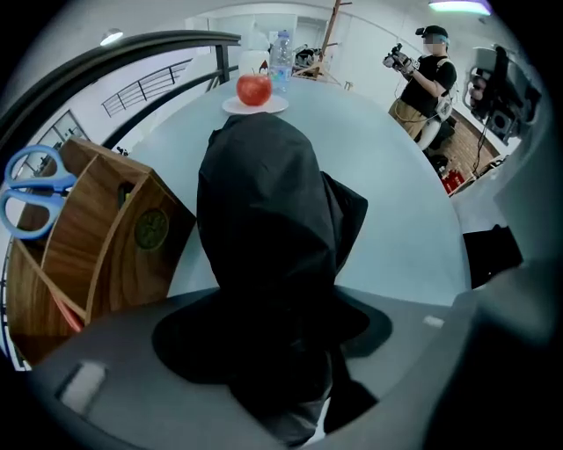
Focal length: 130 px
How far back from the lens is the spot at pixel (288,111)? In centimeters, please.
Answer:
~25.1 centimeters
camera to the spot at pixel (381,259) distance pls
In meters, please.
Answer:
~0.134 meters
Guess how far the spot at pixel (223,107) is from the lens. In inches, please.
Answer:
~8.7 inches
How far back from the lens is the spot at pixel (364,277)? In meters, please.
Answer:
~0.126 meters
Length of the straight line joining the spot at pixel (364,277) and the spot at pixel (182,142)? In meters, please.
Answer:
~0.339 meters
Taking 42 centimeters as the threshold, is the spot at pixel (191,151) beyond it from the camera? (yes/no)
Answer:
no
